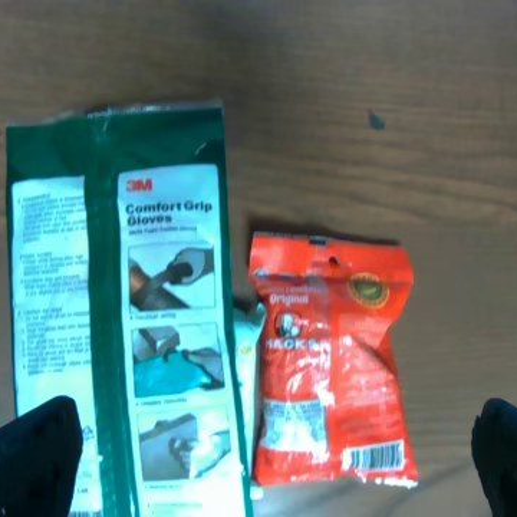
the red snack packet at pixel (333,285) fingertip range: 21.1 centimeters
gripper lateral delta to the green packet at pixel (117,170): 9.6 centimeters left
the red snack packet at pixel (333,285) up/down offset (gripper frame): 7.5 centimeters down
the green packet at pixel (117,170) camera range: 28.2 centimeters
